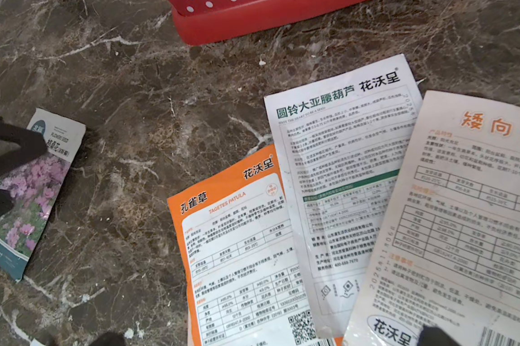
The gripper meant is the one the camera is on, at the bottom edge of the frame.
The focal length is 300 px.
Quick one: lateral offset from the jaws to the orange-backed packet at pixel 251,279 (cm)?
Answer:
Left 1.5 cm
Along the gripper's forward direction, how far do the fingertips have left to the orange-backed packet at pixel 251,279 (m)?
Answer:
Approx. 0.100 m
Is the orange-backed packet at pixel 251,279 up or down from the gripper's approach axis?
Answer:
Down
